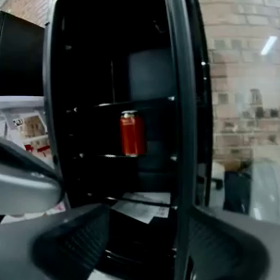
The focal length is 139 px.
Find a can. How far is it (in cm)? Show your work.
Pixel: (131, 134)
Edge pixels: (133, 111), (133, 156)
Span in pixels = 156 − 111 = 45 px
Physical span ≈ 11.3 cm
Depth = focal length × physical span / span in pixels = 139 × 11.3 / 45 = 34.9 cm
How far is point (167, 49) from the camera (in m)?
0.490
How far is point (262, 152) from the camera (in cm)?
52.4
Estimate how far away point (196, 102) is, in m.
0.158
